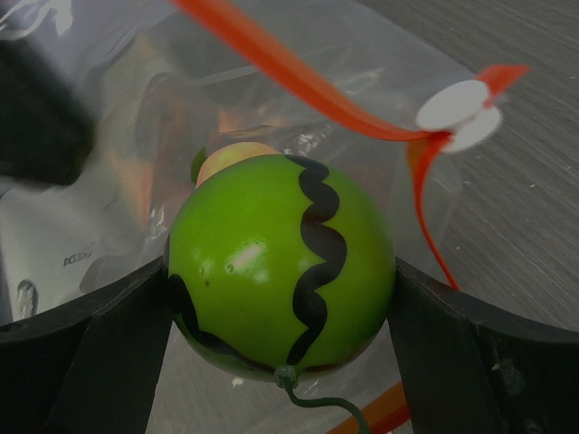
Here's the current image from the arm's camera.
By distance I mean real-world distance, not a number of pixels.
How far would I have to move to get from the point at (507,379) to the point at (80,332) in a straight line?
8.7 centimetres
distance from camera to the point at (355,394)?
23.2 centimetres
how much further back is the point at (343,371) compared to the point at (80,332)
16.3 centimetres
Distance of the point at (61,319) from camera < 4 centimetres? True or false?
False
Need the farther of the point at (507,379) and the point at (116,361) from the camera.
The point at (116,361)
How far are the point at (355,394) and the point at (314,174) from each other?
18.0 centimetres
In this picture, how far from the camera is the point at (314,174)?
11.1 centimetres
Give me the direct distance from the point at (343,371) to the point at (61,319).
20.0 centimetres
